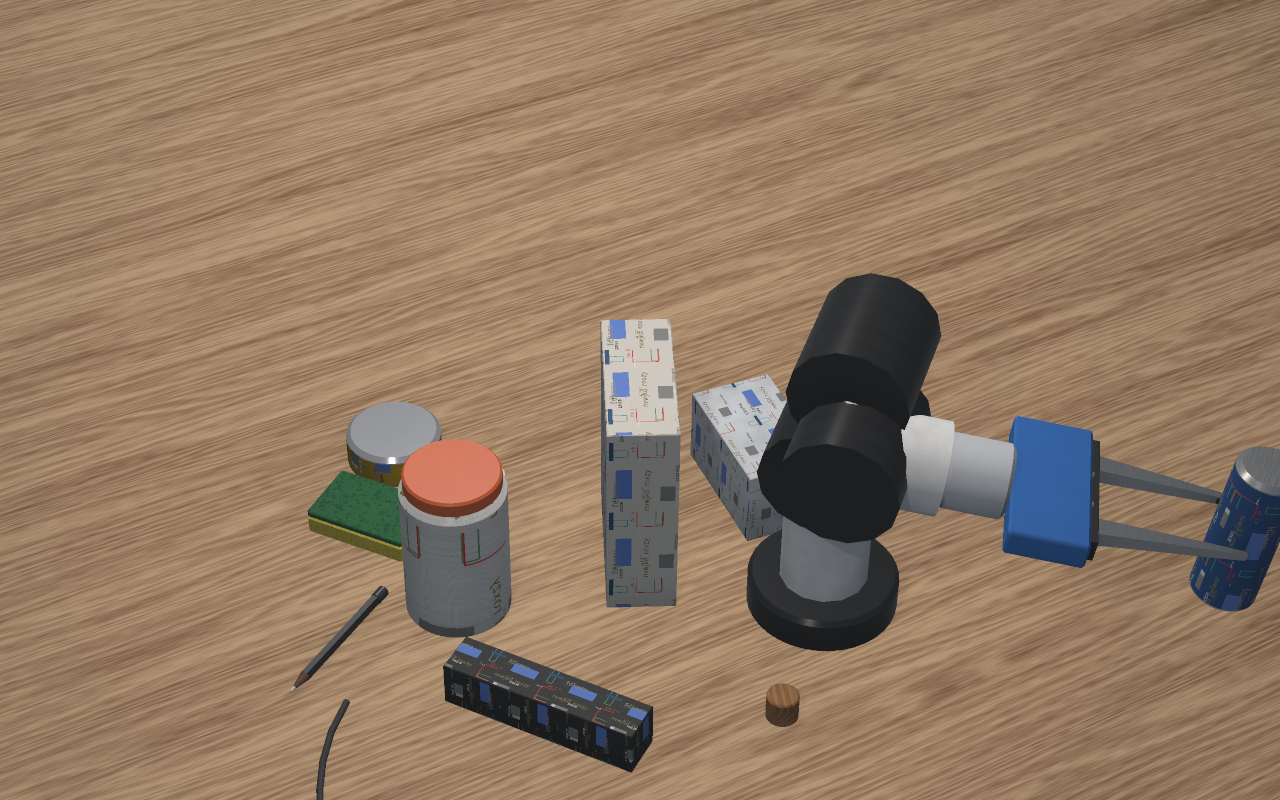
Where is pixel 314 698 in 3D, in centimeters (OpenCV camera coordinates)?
(-26.4, 24.2, 197.7)

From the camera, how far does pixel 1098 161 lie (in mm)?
2577

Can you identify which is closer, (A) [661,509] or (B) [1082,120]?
(A) [661,509]

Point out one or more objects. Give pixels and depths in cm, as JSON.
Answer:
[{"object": "box", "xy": [639, 462], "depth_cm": 195.5}, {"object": "cylinder", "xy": [782, 705], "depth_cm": 194.2}]

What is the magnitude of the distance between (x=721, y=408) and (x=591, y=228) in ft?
1.29

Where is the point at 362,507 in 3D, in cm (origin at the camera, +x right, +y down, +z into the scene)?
(-24.1, 9.3, 211.7)

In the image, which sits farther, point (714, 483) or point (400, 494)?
point (714, 483)

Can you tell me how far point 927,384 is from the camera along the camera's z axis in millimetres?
2290

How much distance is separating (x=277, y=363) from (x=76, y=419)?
194mm

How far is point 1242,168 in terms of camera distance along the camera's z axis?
2.57 m

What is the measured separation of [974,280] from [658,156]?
378 mm

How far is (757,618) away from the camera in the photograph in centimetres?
203.9

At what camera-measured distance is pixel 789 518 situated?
1.95m

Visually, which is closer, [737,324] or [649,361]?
[649,361]

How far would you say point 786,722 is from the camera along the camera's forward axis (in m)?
1.95

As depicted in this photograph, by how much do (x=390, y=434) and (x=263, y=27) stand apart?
775 mm

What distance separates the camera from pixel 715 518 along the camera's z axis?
2.15 metres

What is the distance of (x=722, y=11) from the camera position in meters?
2.80
